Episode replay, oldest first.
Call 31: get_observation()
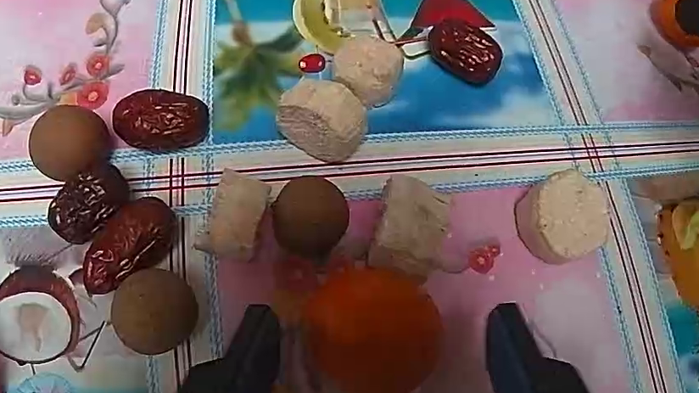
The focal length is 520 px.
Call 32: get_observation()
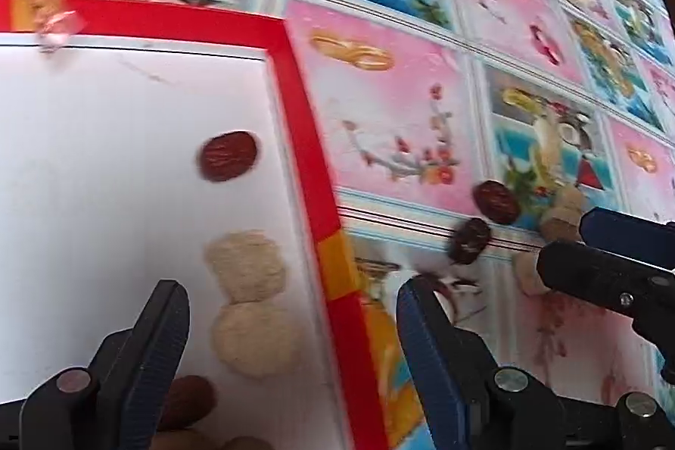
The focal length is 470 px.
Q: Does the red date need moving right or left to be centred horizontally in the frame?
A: Right.
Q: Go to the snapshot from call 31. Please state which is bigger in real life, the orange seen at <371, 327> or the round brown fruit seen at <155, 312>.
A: The orange.
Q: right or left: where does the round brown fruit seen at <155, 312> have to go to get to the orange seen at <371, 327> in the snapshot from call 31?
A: Right.
